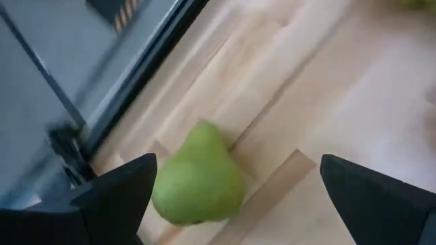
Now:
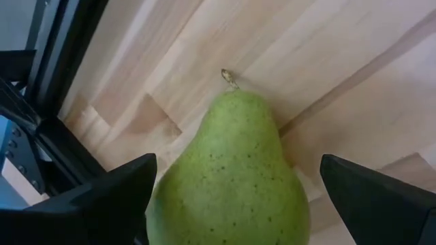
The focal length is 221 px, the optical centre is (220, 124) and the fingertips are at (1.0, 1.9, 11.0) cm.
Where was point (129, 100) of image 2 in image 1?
[144, 144]
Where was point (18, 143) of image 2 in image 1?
[57, 182]
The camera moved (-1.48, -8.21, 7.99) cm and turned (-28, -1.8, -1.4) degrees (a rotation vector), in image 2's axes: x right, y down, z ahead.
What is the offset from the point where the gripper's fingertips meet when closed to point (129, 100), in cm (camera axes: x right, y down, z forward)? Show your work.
In image 1: (144, 144)
Lens distortion: small
Corrected for the turn = (144, 144) rotated by (28, 1.8, 1.4) degrees = (147, 29)
Parallax in y = 29 − 100 = -71 px
Pixels from centre = 29 − 124 = -95 px
Depth = (focal length × move down − pixels from centre × move ahead) / parallax = (221 × (-8.21) − (-95) × 7.99) / (-71) = (-1814.41 − (-759.05)) / (-71) = -1055.36 / (-71) = 14.9 cm
Right of the camera = (x − centre x) × depth / focal length = (129 − 220) × 14.9 / 221 = -6.1 cm
Down from the camera = (y − centre y) × depth / focal length = (100 − 124) × 14.9 / 221 = -1.6 cm
From the fingertips = (right, down, depth) − fingertips = (-6.1, -1.6, 14.9) − (1.0, 1.9, 11.0) = (-7.1, -3.5, 3.9) cm
Between the fingers? no
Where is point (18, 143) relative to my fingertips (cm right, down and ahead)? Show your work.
In image 1: (57, 182)
Lens distortion: small
Corrected for the turn = (57, 182) rotated by (28, 1.8, 1.4) degrees = (68, 68)
Parallax in y = 68 − 143 = -75 px
Pixels from centre = 68 − 124 = -56 px
Depth = (focal length × move down − pixels from centre × move ahead) / parallax = (221 × (-8.21) − (-56) × 7.99) / (-75) = (-1814.41 − (-447.44)) / (-75) = -1366.97 / (-75) = 18.2 cm
Right of the camera ≈ -16.8 cm
Down from the camera ≈ 1.6 cm
From the fingertips = (right, down, depth) − fingertips = (-16.8, 1.6, 18.2) − (1.0, 1.9, 11.0) = (-17.8, -0.3, 7.2) cm
Between the fingers? no
